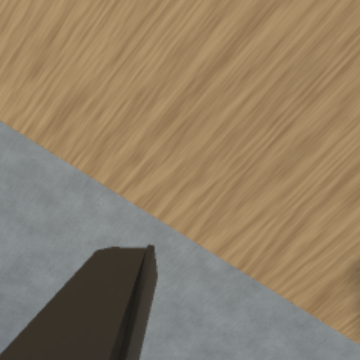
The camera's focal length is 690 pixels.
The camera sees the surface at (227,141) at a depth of 23.2 cm.
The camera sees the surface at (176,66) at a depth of 21.9 cm.
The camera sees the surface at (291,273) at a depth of 26.0 cm.
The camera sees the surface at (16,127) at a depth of 24.4 cm.
